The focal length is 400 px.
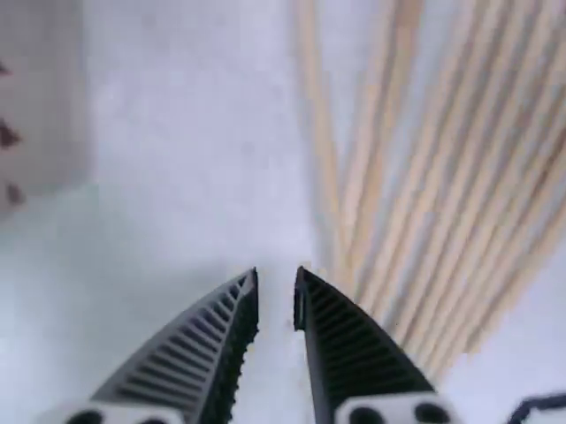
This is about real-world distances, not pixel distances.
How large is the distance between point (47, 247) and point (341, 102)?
0.128 m

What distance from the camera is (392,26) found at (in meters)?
0.126

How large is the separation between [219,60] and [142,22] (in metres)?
0.026

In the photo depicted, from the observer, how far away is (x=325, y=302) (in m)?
0.117

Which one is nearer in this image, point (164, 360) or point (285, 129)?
point (164, 360)

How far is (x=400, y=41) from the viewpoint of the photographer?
0.421 ft

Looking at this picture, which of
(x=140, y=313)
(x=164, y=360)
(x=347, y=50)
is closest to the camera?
(x=164, y=360)

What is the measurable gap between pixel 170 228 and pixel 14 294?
0.254 feet

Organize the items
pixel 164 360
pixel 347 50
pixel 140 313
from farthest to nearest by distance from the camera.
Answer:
pixel 140 313, pixel 347 50, pixel 164 360

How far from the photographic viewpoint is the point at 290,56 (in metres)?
0.130

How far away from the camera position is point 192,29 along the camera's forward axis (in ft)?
0.414

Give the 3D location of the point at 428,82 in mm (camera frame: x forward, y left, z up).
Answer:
(134, -51, 41)

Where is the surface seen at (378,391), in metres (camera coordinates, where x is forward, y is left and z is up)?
(0.086, -0.022, -0.039)

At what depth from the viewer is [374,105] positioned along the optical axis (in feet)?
0.451

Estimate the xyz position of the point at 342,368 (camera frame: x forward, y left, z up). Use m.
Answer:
(0.093, -0.016, -0.037)

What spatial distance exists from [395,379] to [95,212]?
0.399 ft

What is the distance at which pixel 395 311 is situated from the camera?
0.578ft

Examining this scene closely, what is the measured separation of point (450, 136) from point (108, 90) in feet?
0.388

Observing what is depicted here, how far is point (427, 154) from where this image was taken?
0.476ft

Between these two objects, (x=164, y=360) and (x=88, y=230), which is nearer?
(x=164, y=360)

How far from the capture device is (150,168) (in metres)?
0.147

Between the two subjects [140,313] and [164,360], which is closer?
[164,360]

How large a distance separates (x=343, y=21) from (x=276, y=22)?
2.1 centimetres
